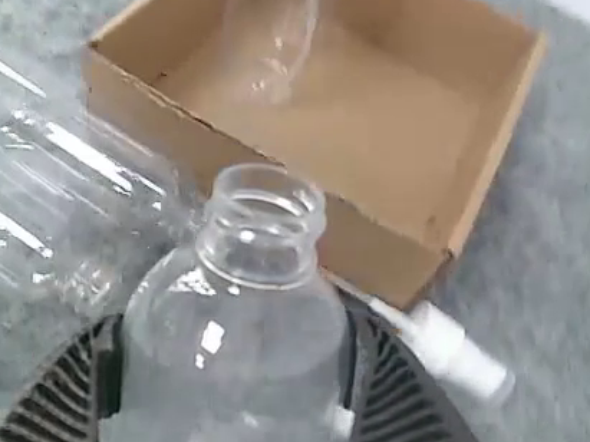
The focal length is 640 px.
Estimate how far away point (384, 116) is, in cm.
33.0
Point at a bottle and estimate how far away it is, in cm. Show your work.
Pixel: (194, 317)
Endpoints: (124, 354), (343, 357)
Size in pixels = sqrt((343 - 124)^2 + (357 - 354)^2) = 219 px
Actual size: about 4.2 cm
Distance = focal length * actual size / size in pixels = 640 * 4.2 / 219 = 12.3 cm
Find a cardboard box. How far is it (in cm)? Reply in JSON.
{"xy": [399, 119], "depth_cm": 33.1}
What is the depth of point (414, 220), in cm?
29.6
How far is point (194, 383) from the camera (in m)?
0.12
